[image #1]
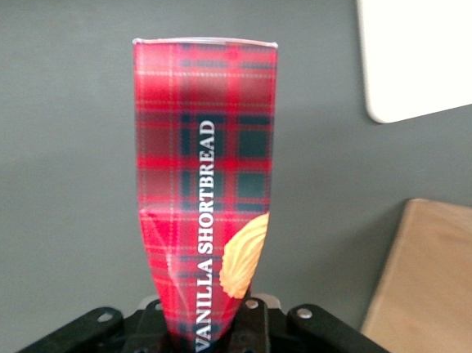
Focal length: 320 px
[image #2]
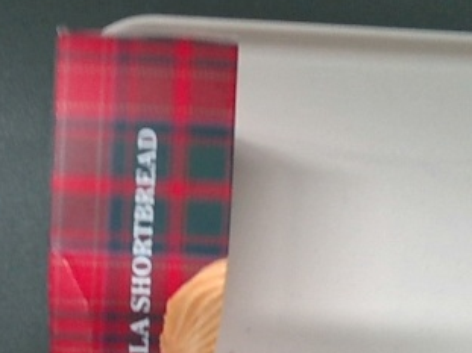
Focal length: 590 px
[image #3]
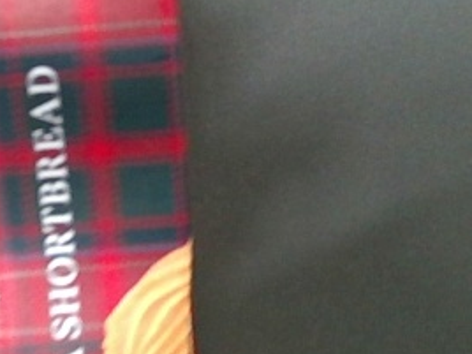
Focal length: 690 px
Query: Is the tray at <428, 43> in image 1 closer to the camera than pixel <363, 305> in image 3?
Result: no
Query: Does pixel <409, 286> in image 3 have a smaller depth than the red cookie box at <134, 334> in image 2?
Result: no
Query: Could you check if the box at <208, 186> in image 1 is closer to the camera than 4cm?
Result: no
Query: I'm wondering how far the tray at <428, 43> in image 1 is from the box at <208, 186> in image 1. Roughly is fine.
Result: 53cm
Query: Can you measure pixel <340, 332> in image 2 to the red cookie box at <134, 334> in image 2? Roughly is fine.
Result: 14cm
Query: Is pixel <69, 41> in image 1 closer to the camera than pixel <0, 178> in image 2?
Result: no
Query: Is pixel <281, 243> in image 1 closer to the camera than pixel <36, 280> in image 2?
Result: no
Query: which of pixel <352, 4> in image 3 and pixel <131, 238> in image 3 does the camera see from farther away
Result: pixel <352, 4> in image 3
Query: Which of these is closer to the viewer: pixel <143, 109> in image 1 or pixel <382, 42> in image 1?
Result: pixel <143, 109> in image 1
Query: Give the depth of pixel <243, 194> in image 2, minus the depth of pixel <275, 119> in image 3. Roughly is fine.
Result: 3cm
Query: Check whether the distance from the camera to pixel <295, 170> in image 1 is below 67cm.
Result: yes
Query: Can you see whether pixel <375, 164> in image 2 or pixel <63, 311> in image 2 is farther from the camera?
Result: pixel <375, 164> in image 2
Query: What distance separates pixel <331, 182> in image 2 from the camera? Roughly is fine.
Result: 24cm
